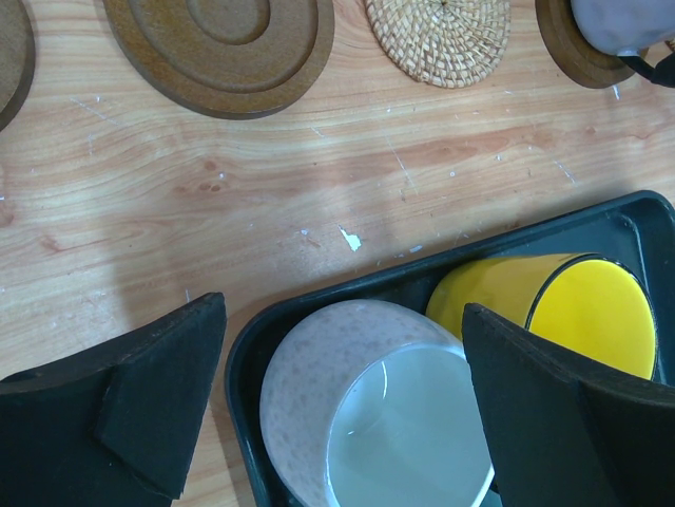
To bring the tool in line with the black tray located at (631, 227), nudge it right.
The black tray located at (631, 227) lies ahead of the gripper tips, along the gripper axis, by 15 centimetres.
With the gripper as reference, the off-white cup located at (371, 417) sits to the right.
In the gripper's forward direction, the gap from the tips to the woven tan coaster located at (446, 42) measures 18 centimetres.
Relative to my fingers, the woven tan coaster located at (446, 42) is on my right.
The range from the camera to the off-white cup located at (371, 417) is 22 centimetres.
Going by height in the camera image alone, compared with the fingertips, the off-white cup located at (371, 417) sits lower.
